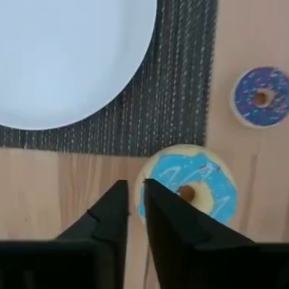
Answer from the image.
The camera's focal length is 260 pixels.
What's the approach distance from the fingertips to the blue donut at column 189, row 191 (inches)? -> 3.4 in in the pointing direction.
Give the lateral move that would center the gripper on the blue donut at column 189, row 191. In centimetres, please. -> Approximately 4.9 cm right.
